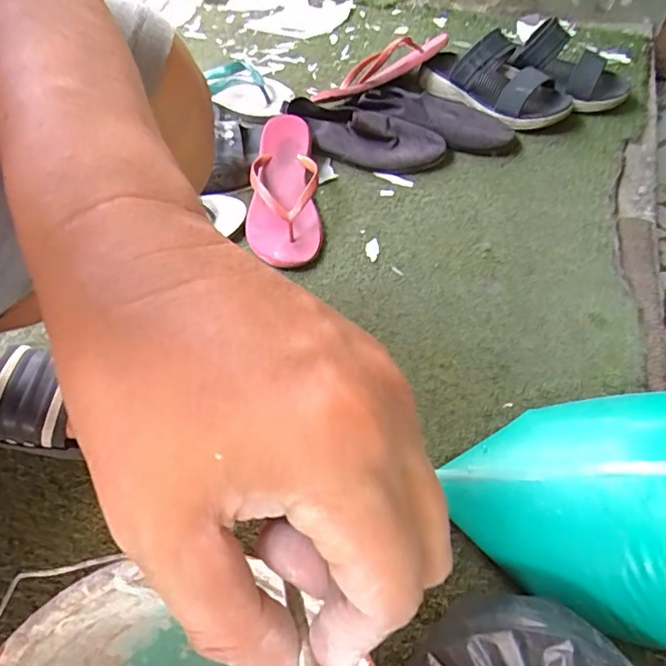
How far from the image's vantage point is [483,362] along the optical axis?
1.802ft

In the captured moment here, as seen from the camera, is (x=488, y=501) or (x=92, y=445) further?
(x=488, y=501)

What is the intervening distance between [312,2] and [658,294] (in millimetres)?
1045

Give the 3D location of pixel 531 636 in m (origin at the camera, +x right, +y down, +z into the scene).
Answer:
(0.125, 0.191, 0.319)

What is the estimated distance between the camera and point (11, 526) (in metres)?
0.474

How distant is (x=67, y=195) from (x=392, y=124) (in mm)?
706

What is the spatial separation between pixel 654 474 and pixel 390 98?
632mm

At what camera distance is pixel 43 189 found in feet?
0.427

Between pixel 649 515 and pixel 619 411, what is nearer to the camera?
pixel 649 515

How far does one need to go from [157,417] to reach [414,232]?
595 mm

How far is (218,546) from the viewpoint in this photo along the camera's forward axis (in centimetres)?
12.4

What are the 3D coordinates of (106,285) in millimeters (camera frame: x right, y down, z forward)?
(-52, -11, 117)

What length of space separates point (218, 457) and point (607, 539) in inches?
14.36

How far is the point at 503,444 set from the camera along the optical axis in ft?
1.468

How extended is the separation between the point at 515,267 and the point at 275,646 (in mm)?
570

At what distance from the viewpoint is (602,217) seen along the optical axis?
653 millimetres

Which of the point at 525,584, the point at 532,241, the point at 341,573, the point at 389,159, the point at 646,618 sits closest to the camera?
the point at 341,573

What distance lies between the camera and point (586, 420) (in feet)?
1.449

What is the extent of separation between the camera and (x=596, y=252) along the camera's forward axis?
0.630 meters

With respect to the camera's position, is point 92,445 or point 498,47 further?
point 498,47

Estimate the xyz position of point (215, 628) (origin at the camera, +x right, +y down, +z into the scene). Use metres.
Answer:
(-0.029, 0.072, 0.123)

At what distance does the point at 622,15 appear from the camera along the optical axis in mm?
928

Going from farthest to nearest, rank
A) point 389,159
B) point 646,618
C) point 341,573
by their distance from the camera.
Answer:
point 389,159 → point 646,618 → point 341,573
